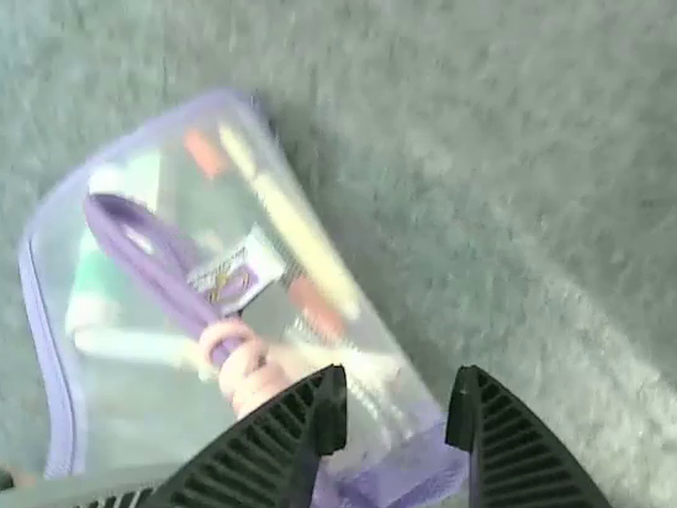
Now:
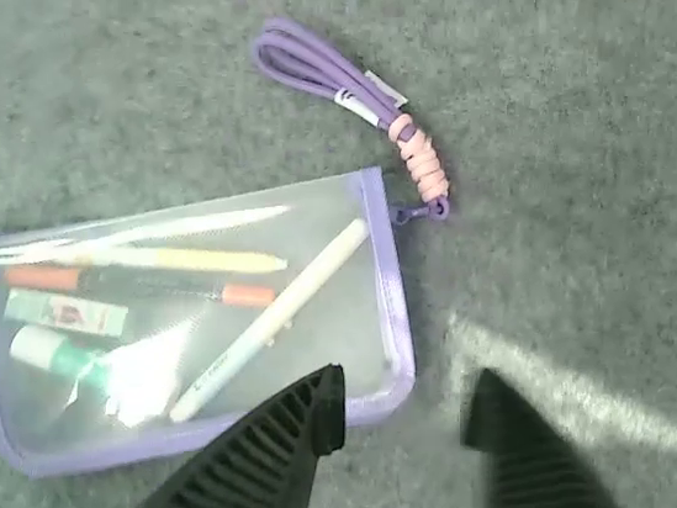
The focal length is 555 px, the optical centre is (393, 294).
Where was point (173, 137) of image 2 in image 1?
[443, 79]
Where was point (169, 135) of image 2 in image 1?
[441, 75]
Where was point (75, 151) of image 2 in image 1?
[338, 54]
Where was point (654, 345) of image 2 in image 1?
out of view
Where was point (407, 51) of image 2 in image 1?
out of view
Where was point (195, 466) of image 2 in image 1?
on the gripper
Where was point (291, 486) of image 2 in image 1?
on the gripper
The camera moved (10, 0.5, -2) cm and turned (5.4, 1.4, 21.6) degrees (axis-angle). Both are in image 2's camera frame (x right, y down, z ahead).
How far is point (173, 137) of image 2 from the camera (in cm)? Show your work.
In image 1: (443, 79)
Lens distortion: small
Without the rotation = (443, 79) rotated by (-5.4, -1.4, -21.6) degrees = (358, 135)
Parallax in x = 358 − 173 = 185 px
Pixels from centre = 358 − 393 = -35 px
Depth = (focal length × move right − pixels from centre × move ahead) ÷ parallax = (555 × 10 − (-35) × (-2)) ÷ 185 = (5550 − 70) ÷ 185 = 5480 ÷ 185 = 29.6 cm
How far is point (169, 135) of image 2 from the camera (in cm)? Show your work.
In image 1: (441, 75)
Lens distortion: small
Without the rotation = (441, 75) rotated by (-5.4, -1.4, -21.6) degrees = (355, 133)
Parallax in x = 355 − 169 = 186 px
Pixels from centre = 355 − 393 = -38 px
Depth = (focal length × move right − pixels from centre × move ahead) ÷ parallax = (555 × 10 − (-38) × (-2)) ÷ 186 = (5550 − 76) ÷ 186 = 5474 ÷ 186 = 29.4 cm
